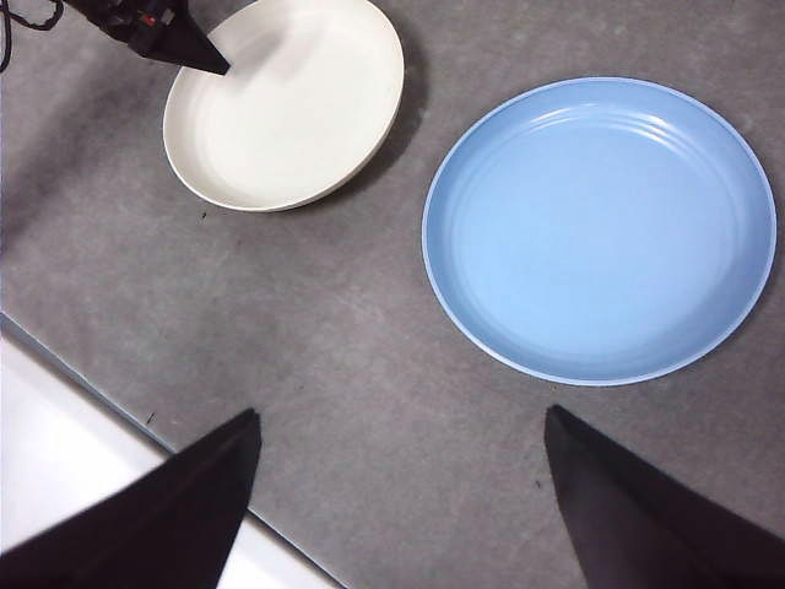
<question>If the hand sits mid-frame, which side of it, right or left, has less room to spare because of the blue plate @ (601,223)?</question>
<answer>right</answer>
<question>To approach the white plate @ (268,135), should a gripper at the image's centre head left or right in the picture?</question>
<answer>left</answer>
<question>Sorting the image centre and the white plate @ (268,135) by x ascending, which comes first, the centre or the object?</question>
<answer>the object</answer>
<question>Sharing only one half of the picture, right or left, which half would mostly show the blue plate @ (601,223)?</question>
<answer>right</answer>
